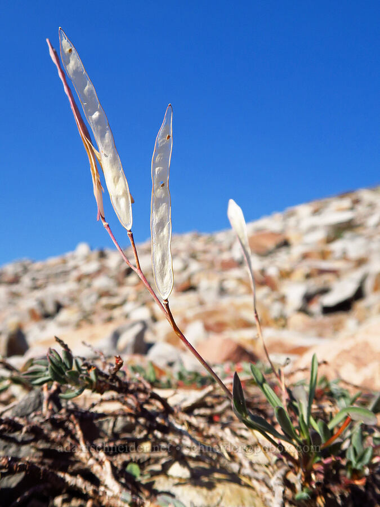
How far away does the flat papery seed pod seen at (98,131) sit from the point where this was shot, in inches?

2.9 inches

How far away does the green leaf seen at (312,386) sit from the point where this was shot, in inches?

3.8 inches

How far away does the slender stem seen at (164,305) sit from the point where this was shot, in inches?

2.8 inches

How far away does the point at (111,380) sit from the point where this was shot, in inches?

3.9 inches

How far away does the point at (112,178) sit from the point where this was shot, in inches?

2.9 inches

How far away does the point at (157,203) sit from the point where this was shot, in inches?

2.9 inches

